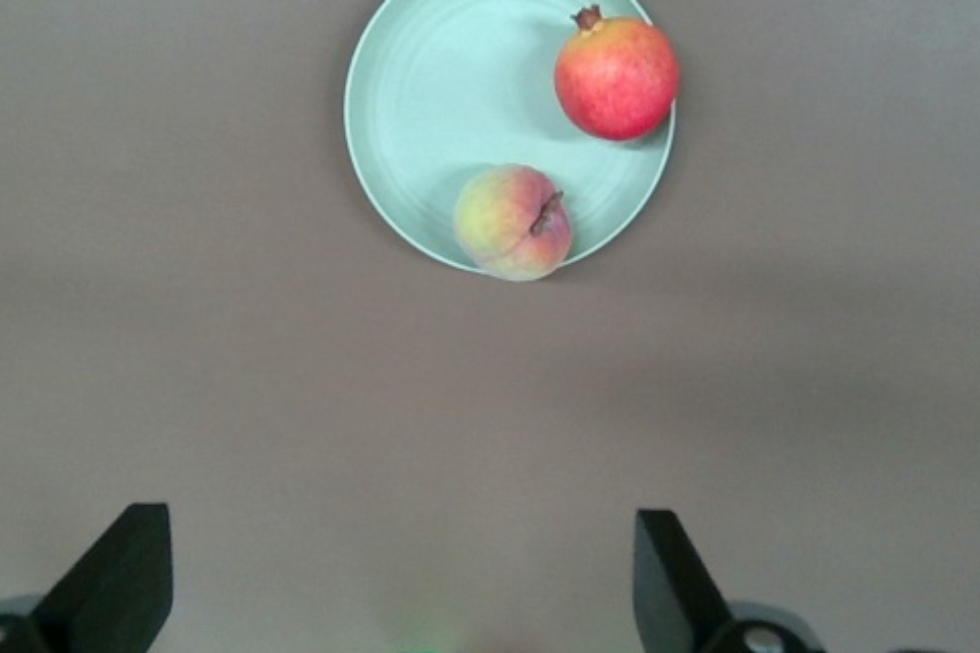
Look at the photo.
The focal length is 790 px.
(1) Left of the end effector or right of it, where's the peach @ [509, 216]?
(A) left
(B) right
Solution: B
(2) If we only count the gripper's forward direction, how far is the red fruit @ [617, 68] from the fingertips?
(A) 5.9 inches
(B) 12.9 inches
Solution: B
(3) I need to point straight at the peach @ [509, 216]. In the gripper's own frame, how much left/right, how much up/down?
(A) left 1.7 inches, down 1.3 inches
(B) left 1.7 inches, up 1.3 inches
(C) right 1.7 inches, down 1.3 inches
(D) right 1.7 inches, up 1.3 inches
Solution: D
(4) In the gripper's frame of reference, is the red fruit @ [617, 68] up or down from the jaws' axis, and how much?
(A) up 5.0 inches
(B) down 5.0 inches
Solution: A
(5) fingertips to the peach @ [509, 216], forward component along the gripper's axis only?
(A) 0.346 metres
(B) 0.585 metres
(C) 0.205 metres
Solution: A
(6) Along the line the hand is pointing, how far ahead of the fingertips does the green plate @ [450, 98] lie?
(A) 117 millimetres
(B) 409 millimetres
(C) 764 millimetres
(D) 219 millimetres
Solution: B
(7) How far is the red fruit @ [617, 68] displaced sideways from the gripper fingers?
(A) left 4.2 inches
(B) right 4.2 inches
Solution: B
